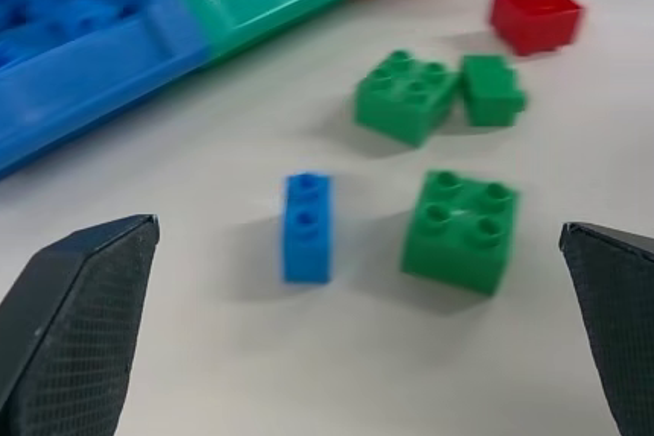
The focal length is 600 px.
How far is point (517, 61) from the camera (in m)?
0.28
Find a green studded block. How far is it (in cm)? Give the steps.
Position in the image: (495, 99)
Edge pixels: (464, 91), (522, 91)
Apparent size = 522 - 464 = 58 px
Physical size ~ 2.3 cm
Depth = focal length * physical size / apparent size = 600 * 2.3 / 58 = 23.8 cm
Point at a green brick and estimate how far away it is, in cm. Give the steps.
Position in the image: (461, 225)
Edge pixels: (412, 218), (511, 243)
Apparent size = sqrt((511 - 412)**2 + (243 - 218)**2) = 102 px
Physical size ~ 3.0 cm
Depth = focal length * physical size / apparent size = 600 * 3.0 / 102 = 17.6 cm
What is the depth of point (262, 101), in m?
0.26
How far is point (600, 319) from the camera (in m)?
0.09
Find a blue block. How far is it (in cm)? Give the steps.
Position in the image: (309, 190)
Edge pixels: (283, 228), (332, 228)
Apparent size = 332 - 283 = 49 px
Physical size ~ 1.5 cm
Depth = focal length * physical size / apparent size = 600 * 1.5 / 49 = 18.4 cm
